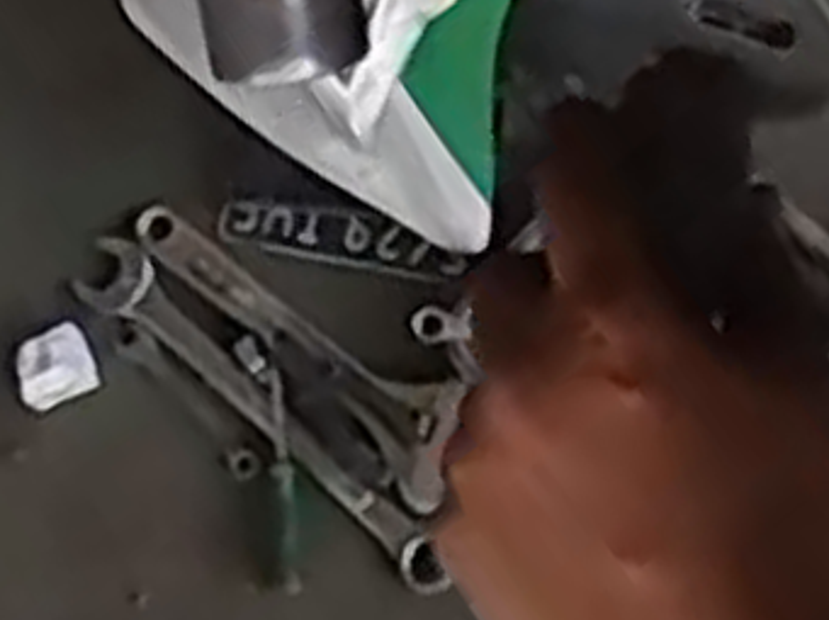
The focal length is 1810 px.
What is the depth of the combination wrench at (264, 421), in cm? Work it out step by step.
Edge pixels: (77, 279), (435, 511)
Actual size across the line of sight ≈ 33.5 cm
Apparent size = √((435 - 77)² + (511 - 279)²) = 427 px
Distance from the camera = focal length · actual size / apparent size = 1810 · 33.5 / 427 = 142.0 cm
